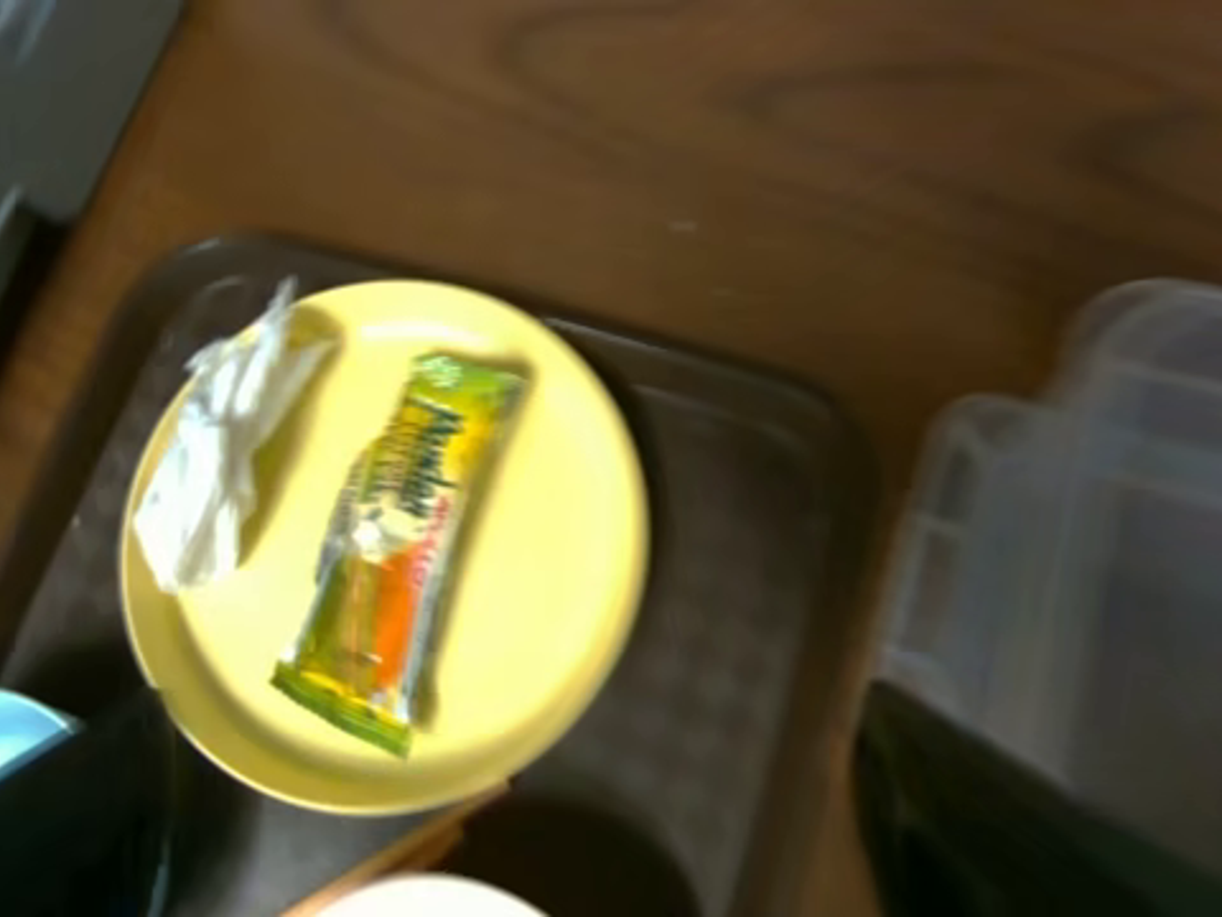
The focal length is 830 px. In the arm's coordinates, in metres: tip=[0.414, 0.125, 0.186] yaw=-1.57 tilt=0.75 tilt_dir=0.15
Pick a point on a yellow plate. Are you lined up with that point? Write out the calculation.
Yellow plate: at (551, 564)
Where the gripper would land, going straight down: (577, 734)
Error right in the picture ≈ -0.008 m
Error up in the picture ≈ 0.056 m
Picture right, in the arm's axes = (cos(yaw), sin(yaw)) = (cos(-1.57), sin(-1.57)) = (0.001, -1.000)
Picture up, in the arm's axes = (-sin(yaw), cos(yaw)) = (1.000, 0.001)
Move = error right × picture right + error up × picture up = -0.008 × (0.001, -1.000) + 0.056 × (1.000, 0.001) = (0.056, 0.008) m
Target = tip + move = (0.414, 0.125) + (0.056, 0.008) = (0.470, 0.133) m
Distance to move = √(0.056² + 0.008²) = 0.057 m
Lined up (within 0.02 m)? 0.057 ≥ 0.02, so no
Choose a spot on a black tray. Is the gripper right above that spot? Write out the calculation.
Black tray: at (693, 750)
Where the gripper would land, going straight down: (577, 734)
Error right in the picture ≈ 0.038 m
Error up in the picture ≈ -0.005 m
Picture right, in the arm's axes = (cos(yaw), sin(yaw)) = (cos(-1.57), sin(-1.57)) = (0.001, -1.000)
Picture up, in the arm's axes = (-sin(yaw), cos(yaw)) = (1.000, 0.001)
Move = error right × picture right + error up × picture up = 0.038 × (0.001, -1.000) + (-0.005) × (1.000, 0.001) = (-0.005, -0.038) m
Target = tip + move = (0.414, 0.125) + (-0.005, -0.038) = (0.409, 0.087) m
Distance to move = √((-0.005)² + (-0.038)²) = 0.038 m
Lined up (within 0.02 m)? 0.038 ≥ 0.02, so no
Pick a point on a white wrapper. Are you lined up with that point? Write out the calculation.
White wrapper: at (253, 373)
Where the gripper would land, going straight down: (577, 734)
Error right in the picture ≈ -0.108 m
Error up in the picture ≈ 0.118 m
Picture right, in the arm's axes = (cos(yaw), sin(yaw)) = (cos(-1.57), sin(-1.57)) = (0.001, -1.000)
Picture up, in the arm's axes = (-sin(yaw), cos(yaw)) = (1.000, 0.001)
Move = error right × picture right + error up × picture up = -0.108 × (0.001, -1.000) + 0.118 × (1.000, 0.001) = (0.118, 0.108) m
Target = tip + move = (0.414, 0.125) + (0.118, 0.108) = (0.532, 0.233) m
Distance to move = √(0.118² + 0.108²) = 0.160 m
Lined up (within 0.02 m)? 0.160 ≥ 0.02, so no
